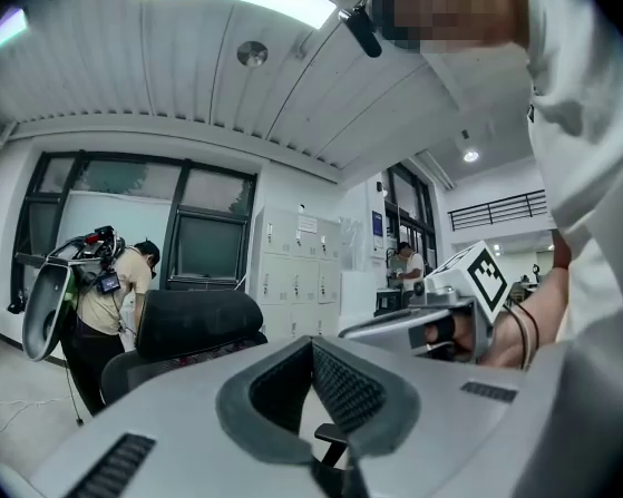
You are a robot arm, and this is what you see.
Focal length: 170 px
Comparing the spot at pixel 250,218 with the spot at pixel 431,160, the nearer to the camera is the spot at pixel 250,218.
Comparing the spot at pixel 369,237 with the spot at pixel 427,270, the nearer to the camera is the spot at pixel 427,270.
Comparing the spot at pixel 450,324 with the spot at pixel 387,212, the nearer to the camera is the spot at pixel 450,324.
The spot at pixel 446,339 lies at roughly 0.4 feet from the camera.
